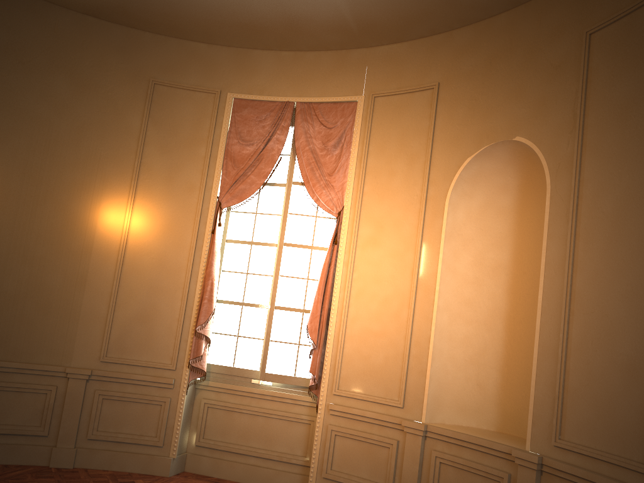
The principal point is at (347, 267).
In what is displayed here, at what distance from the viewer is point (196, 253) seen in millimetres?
5447

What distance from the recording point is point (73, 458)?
16.6 ft

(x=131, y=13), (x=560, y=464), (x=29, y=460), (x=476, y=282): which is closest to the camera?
(x=560, y=464)

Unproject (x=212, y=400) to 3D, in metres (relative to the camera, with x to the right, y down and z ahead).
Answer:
(-1.32, 1.31, 5.48)

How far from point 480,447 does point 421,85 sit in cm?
310

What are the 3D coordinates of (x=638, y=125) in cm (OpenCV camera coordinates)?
(175, -85, 336)

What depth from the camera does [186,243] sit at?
5459 millimetres

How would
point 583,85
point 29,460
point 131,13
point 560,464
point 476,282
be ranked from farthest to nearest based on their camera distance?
point 131,13 → point 29,460 → point 476,282 → point 583,85 → point 560,464

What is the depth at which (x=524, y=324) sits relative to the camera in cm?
443

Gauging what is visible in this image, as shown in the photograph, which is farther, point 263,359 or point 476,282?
point 263,359

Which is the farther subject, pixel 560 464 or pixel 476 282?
pixel 476 282

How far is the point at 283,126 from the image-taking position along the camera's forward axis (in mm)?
5528

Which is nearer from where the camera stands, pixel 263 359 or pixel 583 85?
pixel 583 85

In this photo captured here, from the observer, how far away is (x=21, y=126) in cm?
514

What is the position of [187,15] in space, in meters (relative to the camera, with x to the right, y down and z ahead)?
(-1.50, -2.36, 5.23)

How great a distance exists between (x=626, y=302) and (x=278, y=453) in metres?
3.40

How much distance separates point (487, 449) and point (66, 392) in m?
3.78

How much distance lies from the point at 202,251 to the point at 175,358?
1046 millimetres

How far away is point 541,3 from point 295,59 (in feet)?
7.91

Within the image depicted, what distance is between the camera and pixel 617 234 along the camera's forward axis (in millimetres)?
3372

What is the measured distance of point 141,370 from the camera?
529 cm

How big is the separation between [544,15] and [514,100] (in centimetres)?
66

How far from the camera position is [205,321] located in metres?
5.21
